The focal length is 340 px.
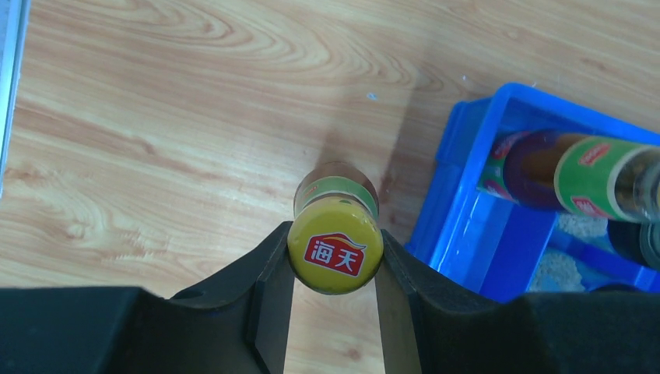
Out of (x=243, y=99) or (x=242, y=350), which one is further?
(x=243, y=99)

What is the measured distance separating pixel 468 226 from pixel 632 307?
11.69 inches

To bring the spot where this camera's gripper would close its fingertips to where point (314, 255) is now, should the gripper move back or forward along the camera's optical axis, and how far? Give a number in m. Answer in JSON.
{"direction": "back", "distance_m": 0.038}

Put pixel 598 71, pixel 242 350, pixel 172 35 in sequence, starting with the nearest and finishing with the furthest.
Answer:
pixel 242 350 → pixel 172 35 → pixel 598 71

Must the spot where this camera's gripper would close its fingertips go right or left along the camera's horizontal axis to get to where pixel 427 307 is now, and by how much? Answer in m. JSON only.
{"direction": "right", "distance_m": 0.018}

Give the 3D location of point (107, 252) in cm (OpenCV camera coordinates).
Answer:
(-20.8, 5.7, 30.3)

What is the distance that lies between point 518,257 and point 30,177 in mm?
424

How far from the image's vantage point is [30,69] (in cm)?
27.6

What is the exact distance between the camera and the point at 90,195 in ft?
0.966

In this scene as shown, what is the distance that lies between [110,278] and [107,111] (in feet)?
0.495

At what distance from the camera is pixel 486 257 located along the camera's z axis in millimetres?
313

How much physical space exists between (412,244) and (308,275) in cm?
20.4

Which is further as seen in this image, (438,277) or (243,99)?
(243,99)

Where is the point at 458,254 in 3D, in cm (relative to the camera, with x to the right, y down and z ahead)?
(11.5, 6.0, 31.6)

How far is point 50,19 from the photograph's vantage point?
0.887ft

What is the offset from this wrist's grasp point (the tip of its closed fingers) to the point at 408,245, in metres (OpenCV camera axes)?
(0.068, 0.032, 0.165)

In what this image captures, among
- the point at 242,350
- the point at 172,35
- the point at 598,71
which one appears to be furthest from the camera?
the point at 598,71

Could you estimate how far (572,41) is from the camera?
0.964ft

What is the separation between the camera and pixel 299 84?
288 mm

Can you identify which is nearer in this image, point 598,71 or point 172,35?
point 172,35

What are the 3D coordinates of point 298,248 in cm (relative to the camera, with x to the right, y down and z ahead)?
(-1.2, 1.9, 11.1)

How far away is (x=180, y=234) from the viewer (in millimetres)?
304

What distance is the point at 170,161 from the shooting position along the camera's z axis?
0.293 meters

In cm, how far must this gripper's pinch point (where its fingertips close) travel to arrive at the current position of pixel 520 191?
12.9

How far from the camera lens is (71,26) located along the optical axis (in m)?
0.272

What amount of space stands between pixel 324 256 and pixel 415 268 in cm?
3.1

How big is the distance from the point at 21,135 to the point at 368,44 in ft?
1.005
